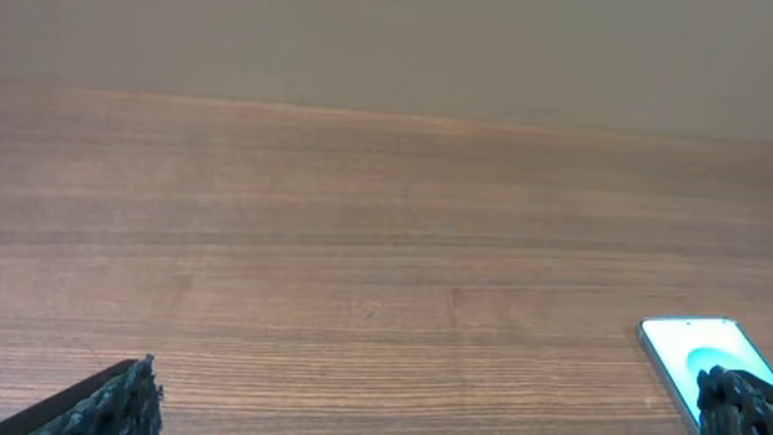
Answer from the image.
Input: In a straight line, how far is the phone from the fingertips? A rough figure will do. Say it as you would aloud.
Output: Thirty-two centimetres
